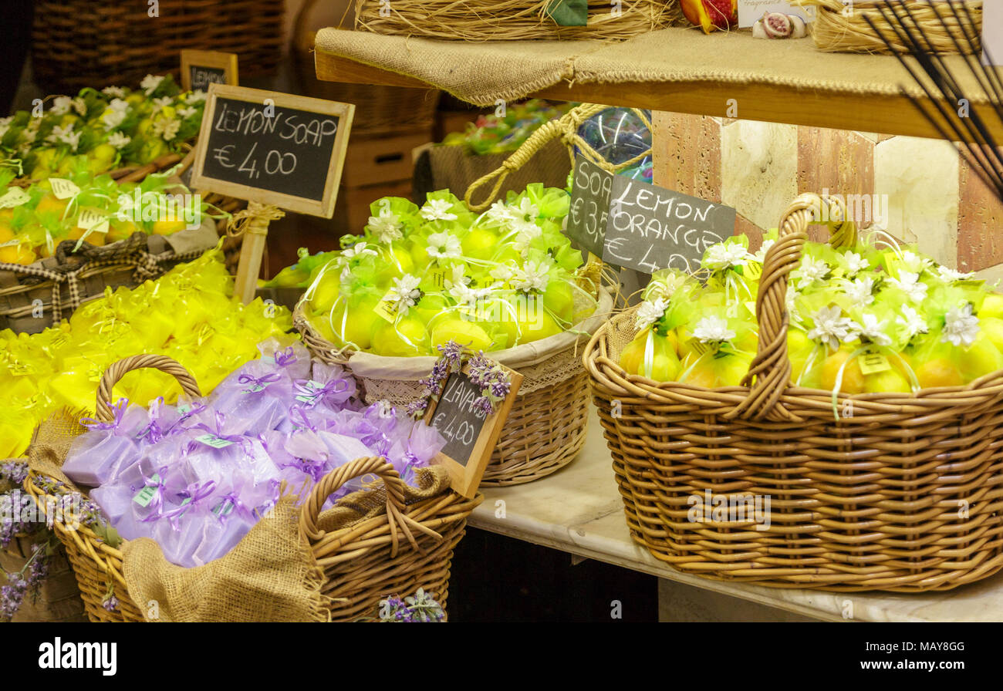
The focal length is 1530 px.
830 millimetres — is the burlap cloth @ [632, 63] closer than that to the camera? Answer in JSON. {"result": false}
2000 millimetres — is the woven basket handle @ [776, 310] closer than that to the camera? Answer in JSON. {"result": true}
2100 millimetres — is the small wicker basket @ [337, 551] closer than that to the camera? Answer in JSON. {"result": true}
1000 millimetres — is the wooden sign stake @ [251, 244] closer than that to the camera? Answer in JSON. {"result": false}
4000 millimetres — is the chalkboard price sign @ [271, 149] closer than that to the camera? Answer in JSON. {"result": true}
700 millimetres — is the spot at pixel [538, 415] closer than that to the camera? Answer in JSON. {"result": false}
